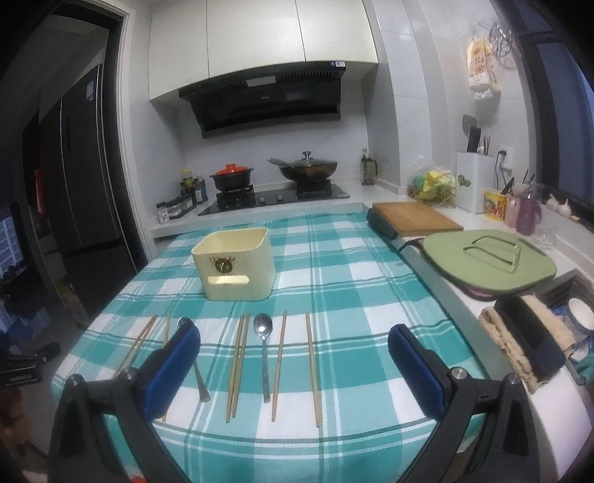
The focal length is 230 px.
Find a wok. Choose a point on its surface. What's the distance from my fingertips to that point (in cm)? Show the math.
Where the fingertips would meet: pixel (294, 319), depth ≈ 12.9 cm
Wok: pixel (308, 170), depth ≈ 106.1 cm
Forward = object depth - fingertip depth = 106.1 - 12.9 = 93.2 cm
Right of the fingertips ≈ 7.4 cm
Down from the fingertips ≈ -45.9 cm
Total distance = √(forward² + right² + down²) = √(93.2² + 7.4² + (-45.9)²) = 104.2 cm
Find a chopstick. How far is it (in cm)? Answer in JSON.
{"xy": [277, 376], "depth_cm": 30.7}
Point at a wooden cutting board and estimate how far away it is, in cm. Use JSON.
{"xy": [411, 219], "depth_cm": 62.2}
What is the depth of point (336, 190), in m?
1.173
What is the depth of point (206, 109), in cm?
107.4
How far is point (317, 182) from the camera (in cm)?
115.2
